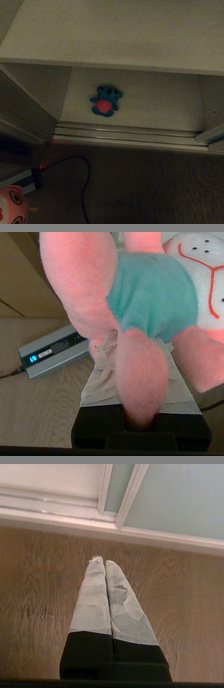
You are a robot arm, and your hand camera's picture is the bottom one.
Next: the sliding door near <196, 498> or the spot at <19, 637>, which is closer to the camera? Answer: the sliding door near <196, 498>
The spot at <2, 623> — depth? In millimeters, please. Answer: 592 millimeters
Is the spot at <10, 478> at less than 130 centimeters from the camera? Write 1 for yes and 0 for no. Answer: 1
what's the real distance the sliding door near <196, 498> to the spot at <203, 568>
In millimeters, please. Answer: 339 millimeters
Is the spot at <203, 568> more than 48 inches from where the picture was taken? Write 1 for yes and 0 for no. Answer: 0
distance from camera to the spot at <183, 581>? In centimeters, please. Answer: 72.7 centimeters
